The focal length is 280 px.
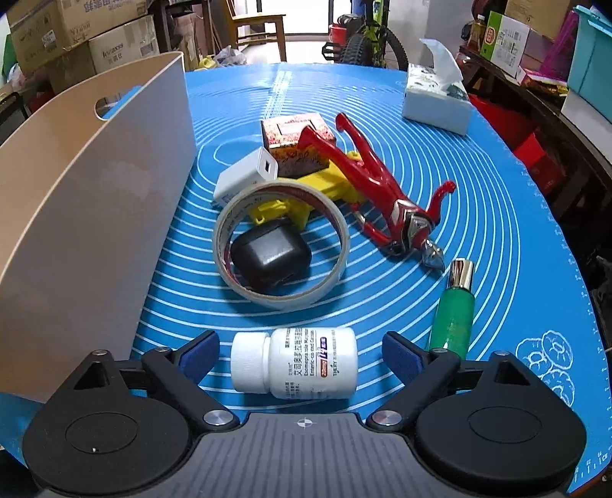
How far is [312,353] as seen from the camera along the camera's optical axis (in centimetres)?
12.7

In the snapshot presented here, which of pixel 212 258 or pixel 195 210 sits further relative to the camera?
pixel 195 210

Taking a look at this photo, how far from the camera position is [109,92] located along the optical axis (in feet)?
0.690

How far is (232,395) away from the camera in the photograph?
0.149m

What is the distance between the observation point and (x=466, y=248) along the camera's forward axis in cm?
20.7

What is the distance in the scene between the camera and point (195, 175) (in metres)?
0.259

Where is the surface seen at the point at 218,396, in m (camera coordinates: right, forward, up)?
(-0.050, 0.149, -0.074)

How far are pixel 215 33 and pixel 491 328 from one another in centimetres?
209.5

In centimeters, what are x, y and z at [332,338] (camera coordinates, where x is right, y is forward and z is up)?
(1.3, 13.3, -3.3)

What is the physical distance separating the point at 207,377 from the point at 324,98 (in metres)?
0.375

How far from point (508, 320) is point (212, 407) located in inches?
8.07

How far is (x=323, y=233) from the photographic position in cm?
21.5

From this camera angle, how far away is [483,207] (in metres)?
0.235

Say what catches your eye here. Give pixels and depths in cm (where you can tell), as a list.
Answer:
- bin [95,183]: 10.3 cm
- charger [246,173]: 19.6 cm
- pill bottle [294,364]: 12.5 cm
- tape ring [280,244]

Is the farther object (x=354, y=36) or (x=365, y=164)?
(x=354, y=36)

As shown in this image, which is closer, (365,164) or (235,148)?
(365,164)

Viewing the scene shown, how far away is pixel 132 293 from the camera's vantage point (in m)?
0.153

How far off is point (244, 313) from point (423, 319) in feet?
0.382
